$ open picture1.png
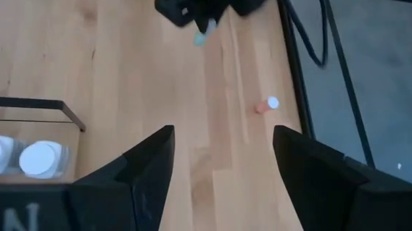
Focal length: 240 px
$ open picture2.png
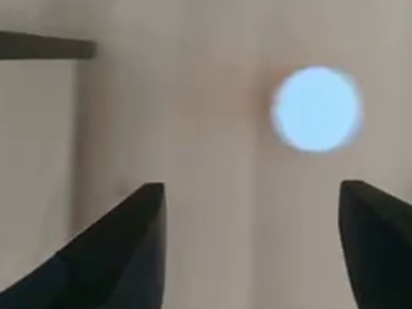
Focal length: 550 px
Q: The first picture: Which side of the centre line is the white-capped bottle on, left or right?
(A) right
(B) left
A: (B) left
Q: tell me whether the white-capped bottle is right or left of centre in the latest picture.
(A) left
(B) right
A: (B) right
